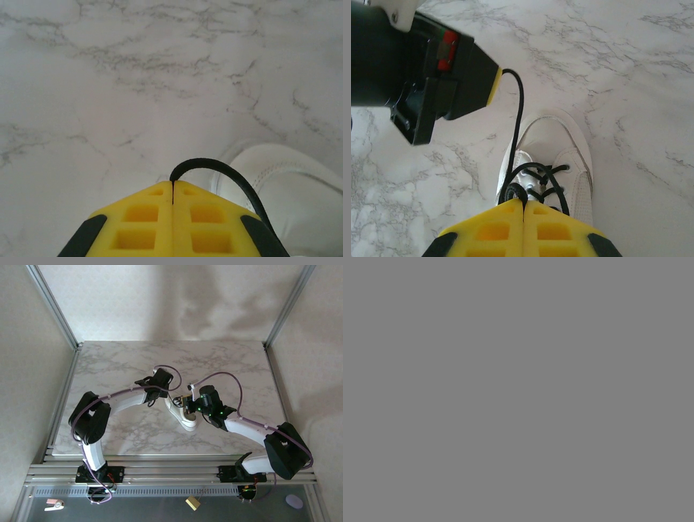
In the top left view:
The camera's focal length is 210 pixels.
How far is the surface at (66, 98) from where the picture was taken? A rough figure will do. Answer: ~183 mm
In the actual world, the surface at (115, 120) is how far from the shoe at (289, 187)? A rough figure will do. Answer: ~135 mm
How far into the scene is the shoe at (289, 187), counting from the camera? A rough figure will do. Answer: ~117 mm
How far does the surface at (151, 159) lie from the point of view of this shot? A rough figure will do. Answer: ~170 mm
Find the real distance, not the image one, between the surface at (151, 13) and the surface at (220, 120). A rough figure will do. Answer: ~118 mm
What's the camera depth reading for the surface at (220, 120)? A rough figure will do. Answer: ~173 mm
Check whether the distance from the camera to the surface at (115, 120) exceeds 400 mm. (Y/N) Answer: N
